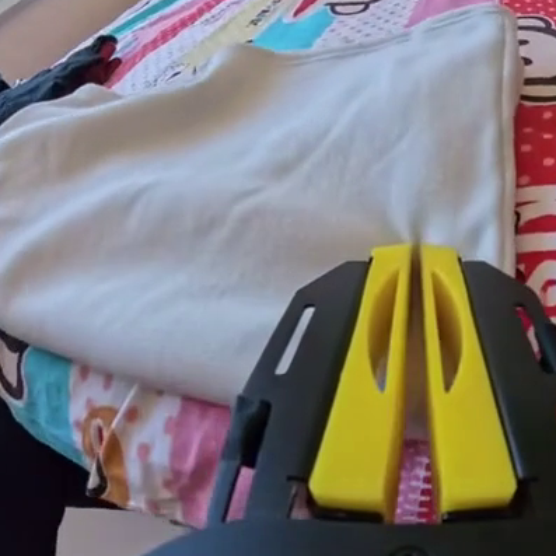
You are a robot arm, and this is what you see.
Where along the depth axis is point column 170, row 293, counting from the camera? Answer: 20 centimeters
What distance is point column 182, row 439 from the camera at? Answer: 17 centimeters
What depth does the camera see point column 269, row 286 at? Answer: 18 centimeters
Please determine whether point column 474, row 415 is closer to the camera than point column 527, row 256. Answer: yep
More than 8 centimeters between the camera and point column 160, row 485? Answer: yep
